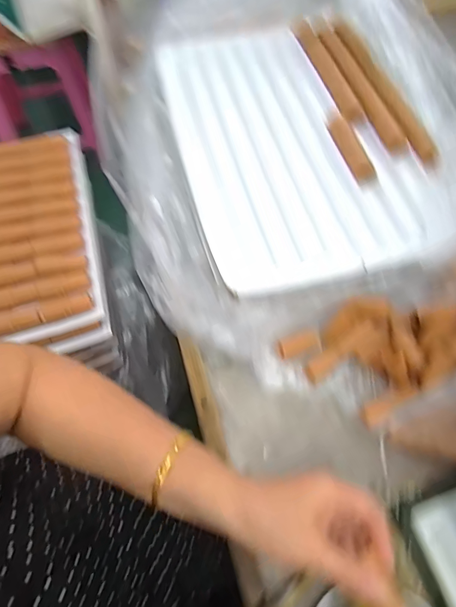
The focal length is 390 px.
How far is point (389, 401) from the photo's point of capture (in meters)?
0.403

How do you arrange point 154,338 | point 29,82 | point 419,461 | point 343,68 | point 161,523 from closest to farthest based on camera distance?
point 419,461, point 161,523, point 343,68, point 154,338, point 29,82

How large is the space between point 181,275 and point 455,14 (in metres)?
0.732

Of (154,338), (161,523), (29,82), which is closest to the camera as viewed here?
(161,523)

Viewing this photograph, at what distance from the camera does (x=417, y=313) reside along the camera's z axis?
0.417m

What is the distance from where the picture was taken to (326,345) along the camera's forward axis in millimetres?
435

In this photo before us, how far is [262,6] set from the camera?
1.922 ft

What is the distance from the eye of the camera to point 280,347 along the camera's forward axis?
436 millimetres

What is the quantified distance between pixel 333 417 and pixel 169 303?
0.217 m

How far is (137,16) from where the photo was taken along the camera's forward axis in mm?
576

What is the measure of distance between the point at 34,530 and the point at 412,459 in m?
0.357

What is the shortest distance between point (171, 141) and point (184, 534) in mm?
498

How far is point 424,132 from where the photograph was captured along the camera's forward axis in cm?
46.8

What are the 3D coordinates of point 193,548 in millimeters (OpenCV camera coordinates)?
(-40, 291, 458)

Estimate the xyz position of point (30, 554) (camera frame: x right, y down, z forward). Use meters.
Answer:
(-0.150, 0.191, 0.293)

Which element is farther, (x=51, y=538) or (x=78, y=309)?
(x=78, y=309)

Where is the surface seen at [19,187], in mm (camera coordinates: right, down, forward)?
(-280, -156, 518)

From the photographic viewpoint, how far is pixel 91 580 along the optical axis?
0.323 m

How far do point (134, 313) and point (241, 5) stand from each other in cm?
51.4

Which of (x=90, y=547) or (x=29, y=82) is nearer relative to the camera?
(x=90, y=547)

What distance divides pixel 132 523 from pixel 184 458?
7.88 inches

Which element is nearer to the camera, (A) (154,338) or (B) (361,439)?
(B) (361,439)

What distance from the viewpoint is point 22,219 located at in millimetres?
495
